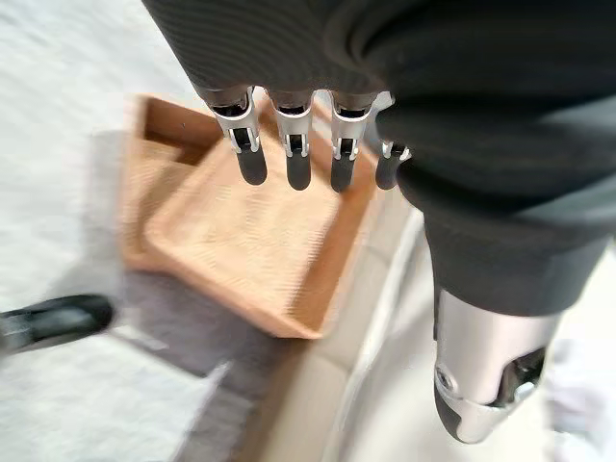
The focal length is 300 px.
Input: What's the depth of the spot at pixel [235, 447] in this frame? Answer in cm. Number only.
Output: 55.5
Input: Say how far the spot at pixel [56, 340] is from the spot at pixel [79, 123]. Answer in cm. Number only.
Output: 36.5
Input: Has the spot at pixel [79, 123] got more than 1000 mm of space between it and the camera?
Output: Nope
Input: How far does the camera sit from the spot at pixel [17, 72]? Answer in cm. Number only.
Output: 48.5
